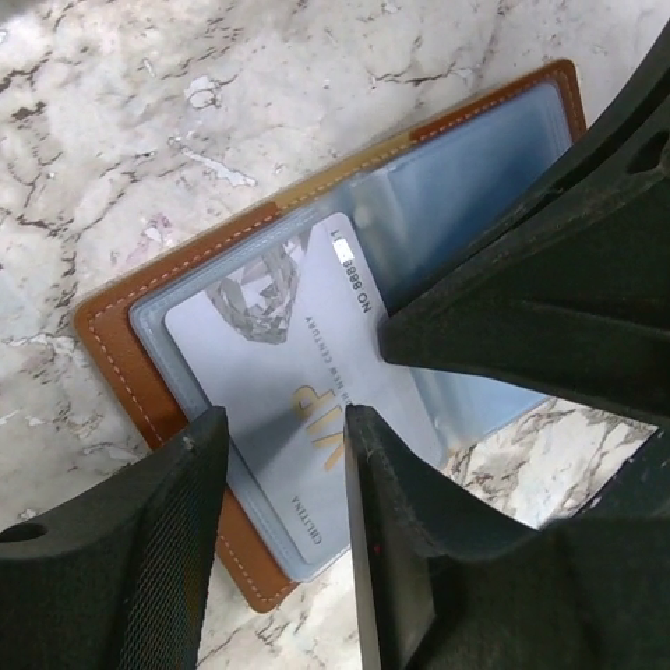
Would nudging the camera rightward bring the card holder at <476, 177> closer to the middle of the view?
yes
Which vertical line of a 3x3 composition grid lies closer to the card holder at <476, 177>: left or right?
right
